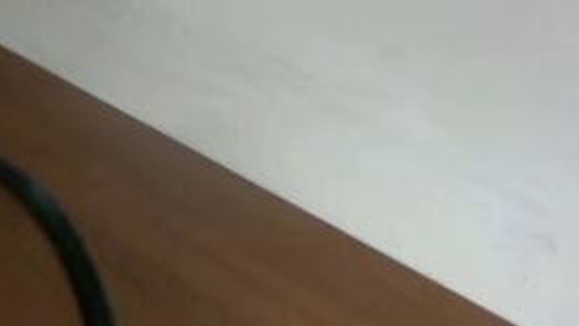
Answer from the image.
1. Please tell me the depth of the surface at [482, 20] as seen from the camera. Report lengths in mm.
525 millimeters
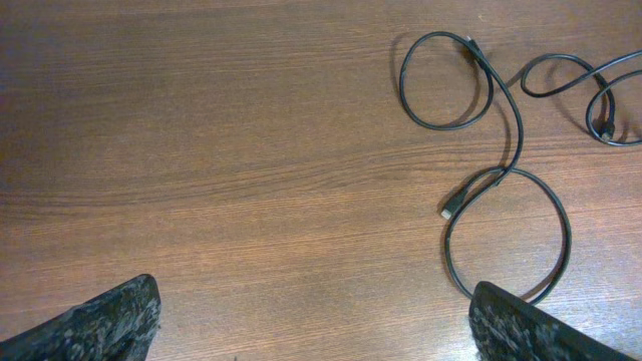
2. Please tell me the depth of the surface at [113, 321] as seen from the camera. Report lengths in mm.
73 millimeters
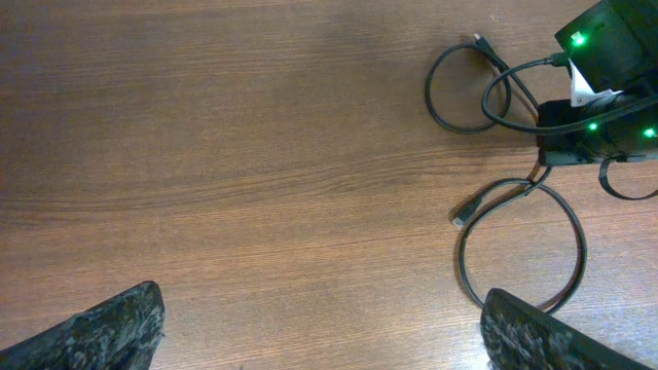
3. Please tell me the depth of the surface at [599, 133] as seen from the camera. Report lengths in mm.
285 millimeters
